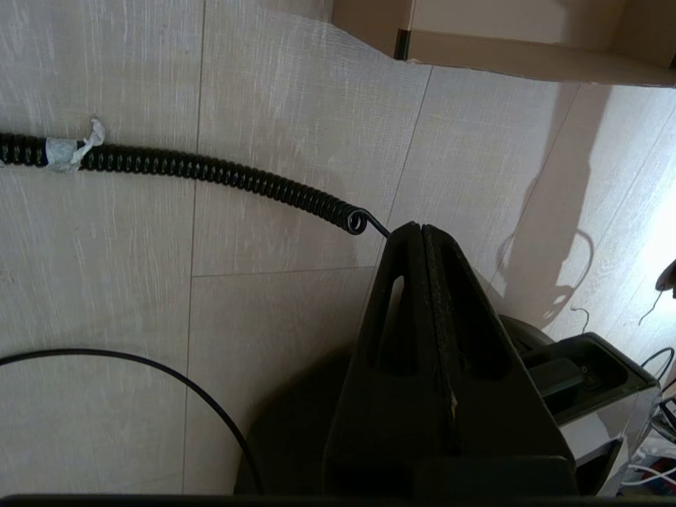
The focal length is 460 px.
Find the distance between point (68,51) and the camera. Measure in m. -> It's roughly 0.315 m from the lens.
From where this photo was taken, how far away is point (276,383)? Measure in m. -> Approximately 0.563 m.
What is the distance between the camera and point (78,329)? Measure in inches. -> 16.8 in, roughly.
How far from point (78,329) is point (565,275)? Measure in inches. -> Just about 24.9 in.
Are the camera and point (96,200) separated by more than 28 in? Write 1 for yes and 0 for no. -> 0
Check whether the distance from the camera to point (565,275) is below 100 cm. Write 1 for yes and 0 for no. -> 1
